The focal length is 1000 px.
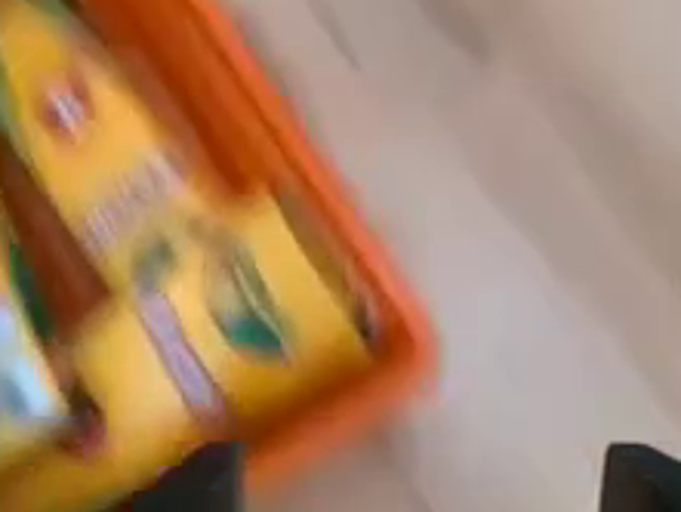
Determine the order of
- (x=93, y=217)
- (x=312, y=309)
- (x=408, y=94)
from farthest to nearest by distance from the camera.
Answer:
(x=408, y=94)
(x=93, y=217)
(x=312, y=309)

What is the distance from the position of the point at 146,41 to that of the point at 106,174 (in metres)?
0.031

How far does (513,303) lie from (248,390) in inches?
2.94

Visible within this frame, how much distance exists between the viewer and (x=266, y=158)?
0.206m

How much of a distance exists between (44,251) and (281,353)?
0.073 meters

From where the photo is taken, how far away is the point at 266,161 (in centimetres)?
20.6

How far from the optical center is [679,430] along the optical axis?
23.3 centimetres

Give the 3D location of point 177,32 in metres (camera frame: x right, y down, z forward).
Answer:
(-0.035, -0.048, 0.217)

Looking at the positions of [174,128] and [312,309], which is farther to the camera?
[174,128]

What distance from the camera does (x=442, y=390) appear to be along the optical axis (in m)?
0.238

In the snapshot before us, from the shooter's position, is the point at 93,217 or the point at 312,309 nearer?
the point at 312,309

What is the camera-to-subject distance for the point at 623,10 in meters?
0.264

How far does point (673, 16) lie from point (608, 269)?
7.0 cm

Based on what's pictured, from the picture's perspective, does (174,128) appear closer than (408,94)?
Yes

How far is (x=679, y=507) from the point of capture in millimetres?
86

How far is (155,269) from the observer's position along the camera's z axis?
21.6 centimetres

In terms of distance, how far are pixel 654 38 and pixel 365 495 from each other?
0.137 meters

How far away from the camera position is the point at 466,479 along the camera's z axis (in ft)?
0.761

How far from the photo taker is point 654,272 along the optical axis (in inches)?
9.60

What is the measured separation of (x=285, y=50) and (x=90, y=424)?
0.367 feet

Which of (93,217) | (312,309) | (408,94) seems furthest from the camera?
(408,94)

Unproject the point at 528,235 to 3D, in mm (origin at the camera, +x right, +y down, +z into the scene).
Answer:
(46, -5, 248)

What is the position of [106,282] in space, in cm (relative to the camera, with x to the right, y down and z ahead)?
(-5.3, 0.6, 22.9)
